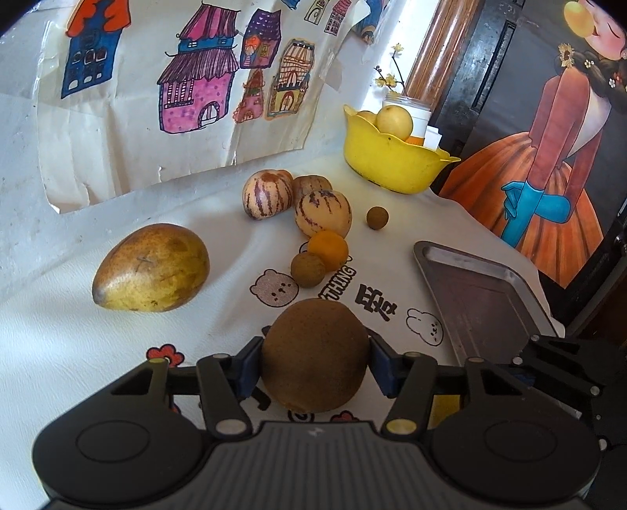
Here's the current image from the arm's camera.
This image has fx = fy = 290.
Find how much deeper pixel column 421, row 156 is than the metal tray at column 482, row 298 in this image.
It's 83 millimeters deeper.
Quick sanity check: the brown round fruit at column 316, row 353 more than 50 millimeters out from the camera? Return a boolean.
true
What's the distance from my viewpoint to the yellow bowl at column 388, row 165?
Maybe 413 millimeters.
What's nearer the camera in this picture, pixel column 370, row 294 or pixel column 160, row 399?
Pretty sure it's pixel column 160, row 399.
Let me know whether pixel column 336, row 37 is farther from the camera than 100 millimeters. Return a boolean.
true
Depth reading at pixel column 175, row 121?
That's 186 millimeters.
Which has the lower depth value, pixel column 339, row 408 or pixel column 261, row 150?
Pretty sure it's pixel column 339, row 408.
